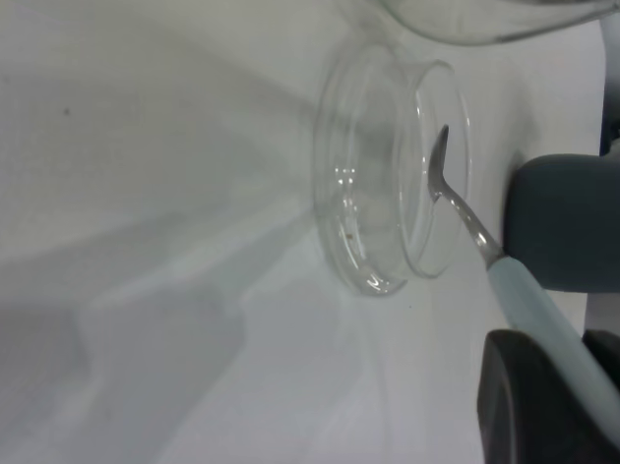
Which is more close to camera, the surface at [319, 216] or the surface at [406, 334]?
surface at [319, 216]
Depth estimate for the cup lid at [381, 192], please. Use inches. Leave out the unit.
9
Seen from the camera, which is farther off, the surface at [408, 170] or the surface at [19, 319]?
surface at [408, 170]
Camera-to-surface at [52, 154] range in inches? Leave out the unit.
4
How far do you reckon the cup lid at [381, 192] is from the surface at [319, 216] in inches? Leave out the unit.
2
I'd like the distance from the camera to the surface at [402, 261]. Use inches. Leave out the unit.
10
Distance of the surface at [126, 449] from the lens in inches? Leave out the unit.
5
